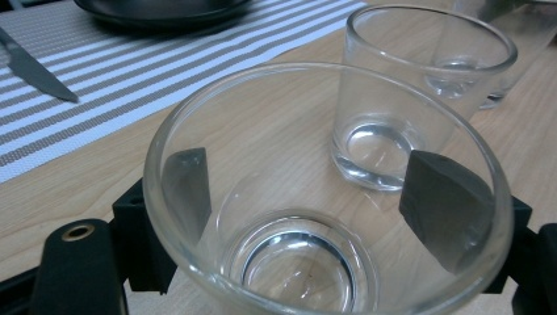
From the lens, the surface at (490, 129) is about 21 centimeters away.
In this image, the depth of the surface at (417, 89) is roughly 10 centimeters.
The surface at (32, 150) lies at roughly 19 centimeters from the camera.
